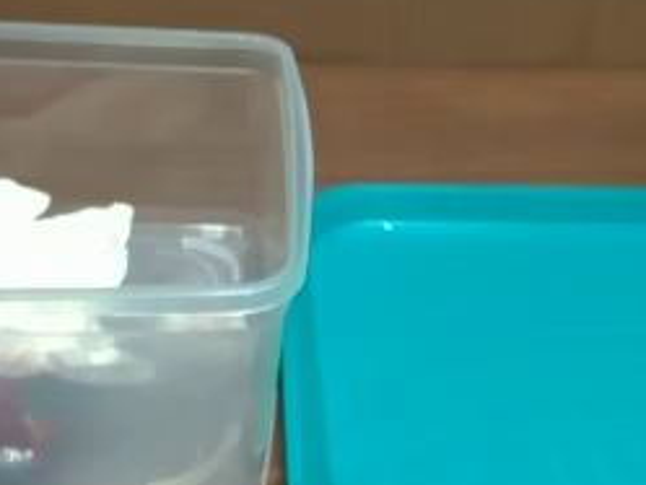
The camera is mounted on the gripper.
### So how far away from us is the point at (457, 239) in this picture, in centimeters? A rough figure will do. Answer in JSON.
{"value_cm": 43}

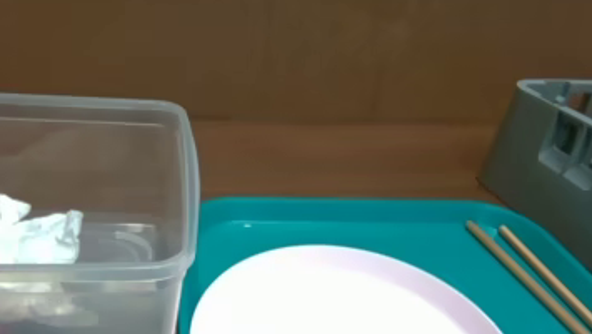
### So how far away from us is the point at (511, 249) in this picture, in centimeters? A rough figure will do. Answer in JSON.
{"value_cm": 46}

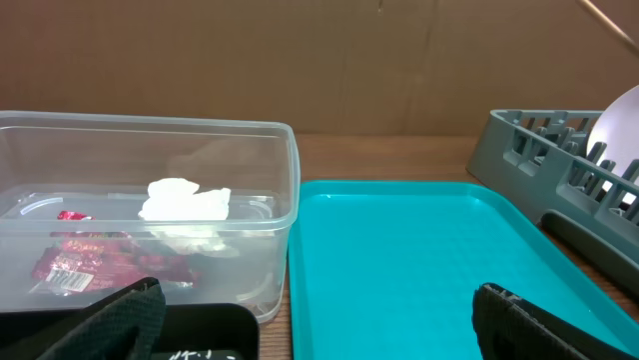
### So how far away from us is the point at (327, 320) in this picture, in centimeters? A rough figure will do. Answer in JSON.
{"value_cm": 28}

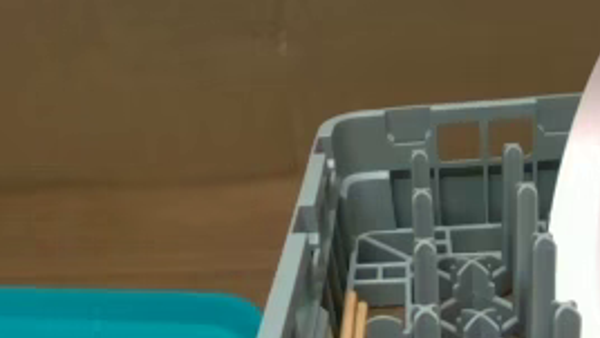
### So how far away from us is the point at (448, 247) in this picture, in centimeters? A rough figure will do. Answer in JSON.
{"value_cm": 47}

